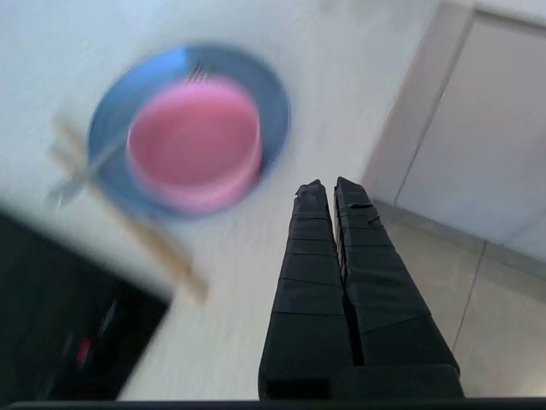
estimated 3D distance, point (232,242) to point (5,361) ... 21 cm
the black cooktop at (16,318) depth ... 33 cm
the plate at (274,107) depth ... 36 cm
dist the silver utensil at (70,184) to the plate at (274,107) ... 22 cm
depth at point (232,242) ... 33 cm
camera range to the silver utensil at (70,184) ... 38 cm
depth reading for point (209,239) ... 33 cm
